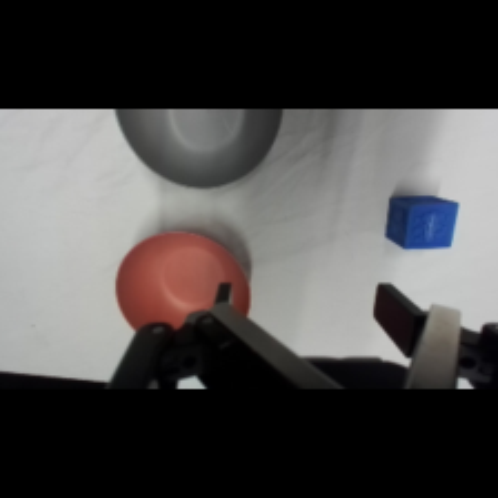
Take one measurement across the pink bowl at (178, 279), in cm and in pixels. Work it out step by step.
True size ~ 16.4 cm
Edges: (115, 291), (240, 267)
Size in pixels = sqrt((240 - 115)**2 + (291 - 267)**2) = 127 px
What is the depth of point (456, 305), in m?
0.404
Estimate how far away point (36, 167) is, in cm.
35.7
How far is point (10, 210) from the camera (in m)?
0.376
